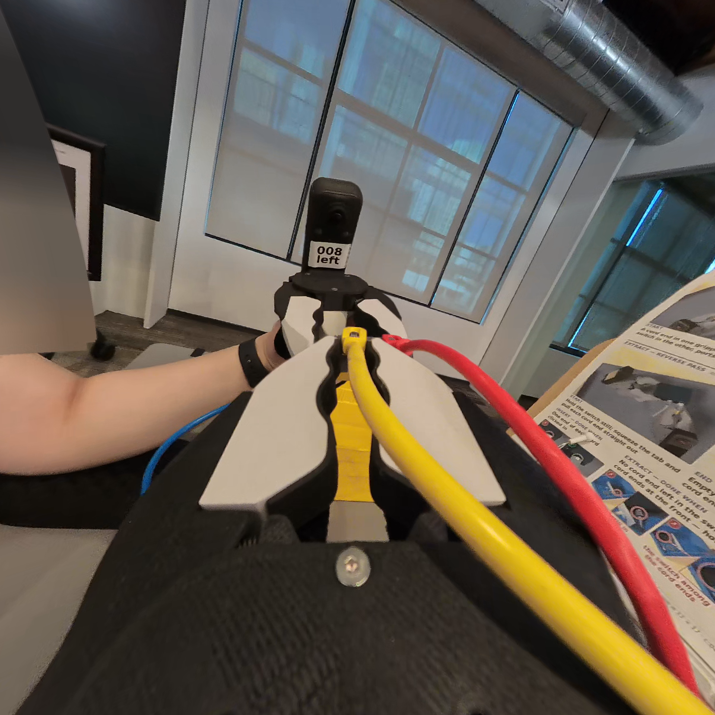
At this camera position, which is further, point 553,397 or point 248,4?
point 248,4

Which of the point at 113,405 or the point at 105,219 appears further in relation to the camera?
the point at 105,219

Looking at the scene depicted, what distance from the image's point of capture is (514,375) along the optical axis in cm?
348.1

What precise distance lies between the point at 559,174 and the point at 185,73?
3.250 meters

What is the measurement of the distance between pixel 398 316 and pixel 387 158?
9.723ft

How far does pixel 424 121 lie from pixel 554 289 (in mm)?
2062

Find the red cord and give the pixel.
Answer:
(522, 418)

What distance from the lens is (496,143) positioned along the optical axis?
110.22 inches

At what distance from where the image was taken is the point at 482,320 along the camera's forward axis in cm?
348.7

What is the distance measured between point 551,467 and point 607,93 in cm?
338.8

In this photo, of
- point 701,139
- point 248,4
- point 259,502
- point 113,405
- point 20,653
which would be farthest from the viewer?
point 701,139

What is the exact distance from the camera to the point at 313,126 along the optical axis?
2436 millimetres

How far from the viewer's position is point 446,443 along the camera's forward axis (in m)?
0.077

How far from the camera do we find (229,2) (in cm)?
201.2

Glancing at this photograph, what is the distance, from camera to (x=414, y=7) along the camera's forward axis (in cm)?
220.7

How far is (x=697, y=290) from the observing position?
0.352m

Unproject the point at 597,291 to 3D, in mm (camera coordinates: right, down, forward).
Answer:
(2976, -826, 3726)

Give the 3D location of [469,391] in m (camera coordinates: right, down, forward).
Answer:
(1.303, 0.394, 3.504)
